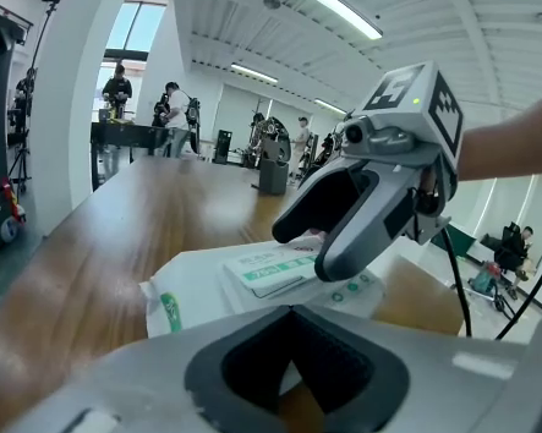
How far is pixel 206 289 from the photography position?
124 millimetres

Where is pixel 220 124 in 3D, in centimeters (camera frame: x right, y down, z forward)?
(-144.6, -260.8, 483.5)

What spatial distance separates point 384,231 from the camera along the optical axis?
3.87 inches

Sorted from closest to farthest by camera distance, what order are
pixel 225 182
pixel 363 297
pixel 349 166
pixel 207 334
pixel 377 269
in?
pixel 207 334 → pixel 363 297 → pixel 349 166 → pixel 377 269 → pixel 225 182

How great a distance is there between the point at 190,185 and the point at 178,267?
38.7cm

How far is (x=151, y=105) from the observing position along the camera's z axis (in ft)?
13.696

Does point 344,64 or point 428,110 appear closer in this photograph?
point 428,110

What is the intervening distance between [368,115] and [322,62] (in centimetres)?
410.1

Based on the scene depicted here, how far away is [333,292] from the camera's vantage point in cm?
13.2

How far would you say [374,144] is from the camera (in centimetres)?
13.1

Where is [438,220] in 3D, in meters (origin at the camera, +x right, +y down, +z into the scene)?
(0.175, 0.006, 0.151)

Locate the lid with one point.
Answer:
(269,270)

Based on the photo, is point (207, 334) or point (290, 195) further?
point (290, 195)

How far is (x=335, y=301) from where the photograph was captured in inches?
5.04

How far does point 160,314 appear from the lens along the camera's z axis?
0.359ft

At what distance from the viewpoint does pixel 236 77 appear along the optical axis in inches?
172.13

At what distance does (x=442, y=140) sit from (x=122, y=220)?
380 millimetres

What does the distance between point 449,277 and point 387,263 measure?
2.801m
